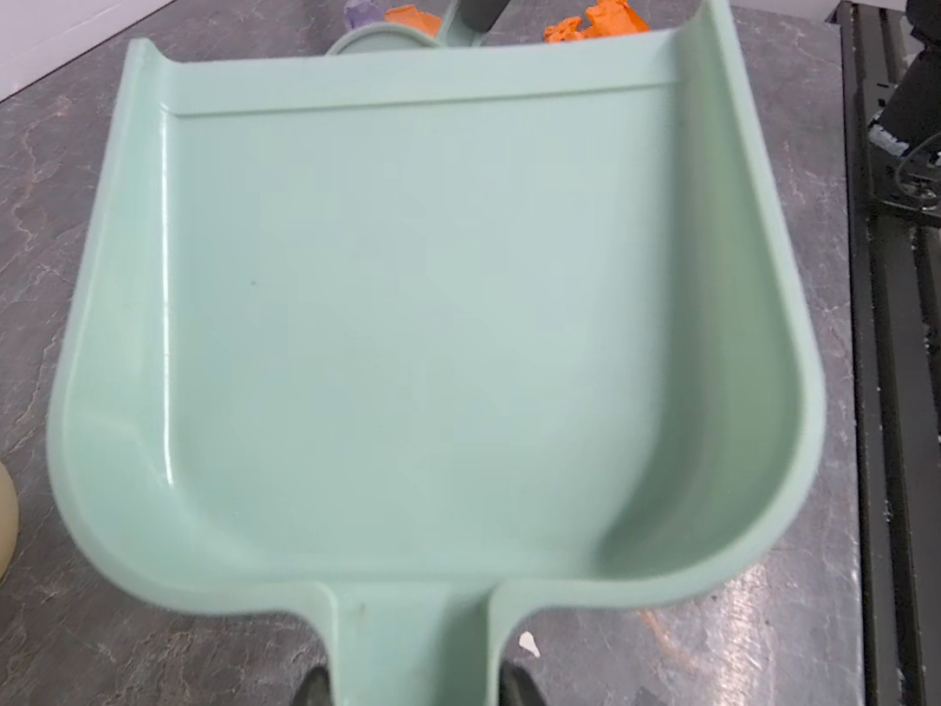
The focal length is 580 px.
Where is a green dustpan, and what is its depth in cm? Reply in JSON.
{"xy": [440, 370], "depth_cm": 13.0}
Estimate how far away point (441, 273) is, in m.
0.134
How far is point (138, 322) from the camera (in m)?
0.129
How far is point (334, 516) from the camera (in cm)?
12.6
